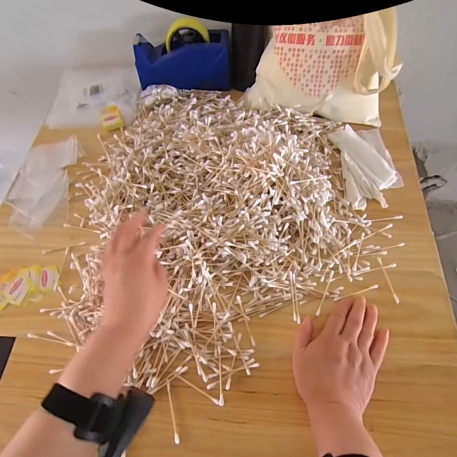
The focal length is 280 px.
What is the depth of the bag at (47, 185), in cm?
54.8
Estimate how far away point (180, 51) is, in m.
0.554
